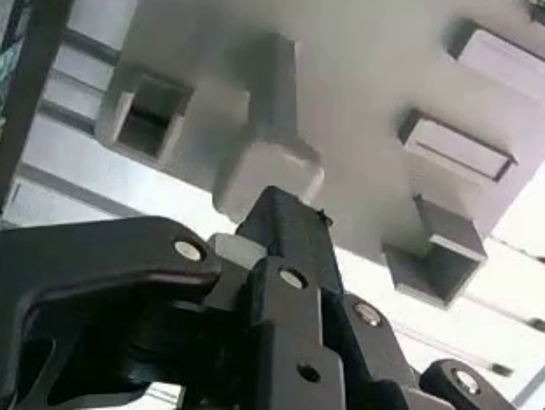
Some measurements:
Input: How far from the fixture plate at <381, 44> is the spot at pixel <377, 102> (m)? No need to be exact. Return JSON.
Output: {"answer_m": 0.03}
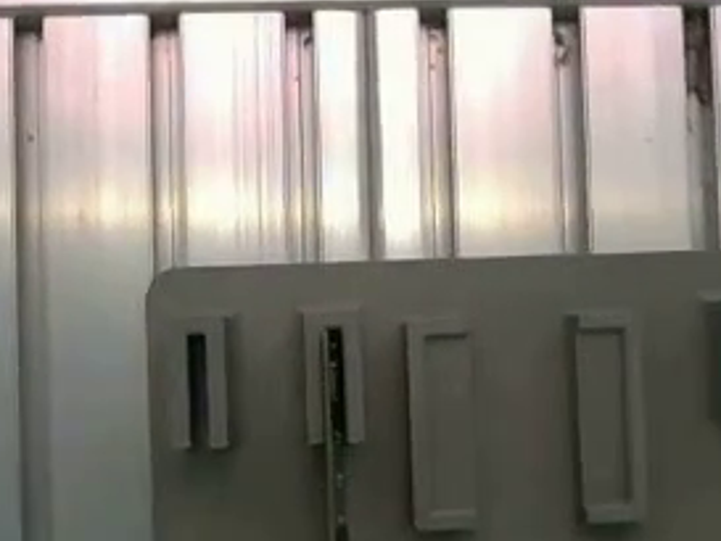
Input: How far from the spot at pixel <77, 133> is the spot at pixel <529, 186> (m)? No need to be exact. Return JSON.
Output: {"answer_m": 0.13}
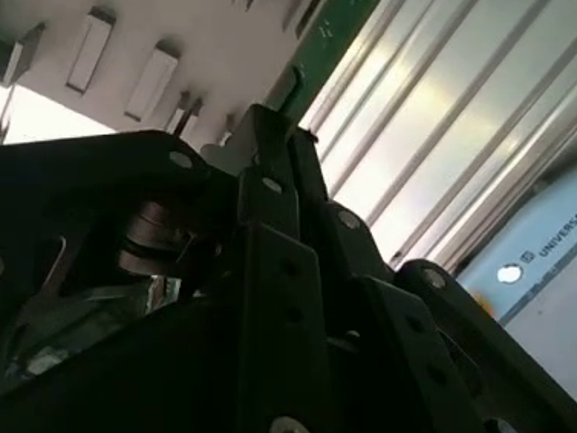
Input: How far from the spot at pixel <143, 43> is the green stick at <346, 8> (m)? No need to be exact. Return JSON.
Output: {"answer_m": 0.25}
